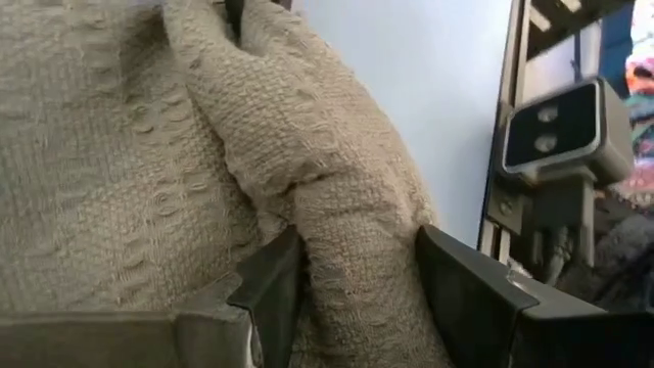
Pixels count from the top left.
Question: Does the cloth at (189, 141) lie left or right of the jaws? Reply in plain English.
Answer: I'm going with left.

Question: Tell me whether the hand should shift up or down, as the wrist camera sees it, to point at the cloth at (189, 141). Reply in plain English.
Answer: Should be up.

Question: How far does the hand need to go straight ahead to be even with the cloth at (189, 141)? Reply in plain English.
Answer: 0.007 m forward.

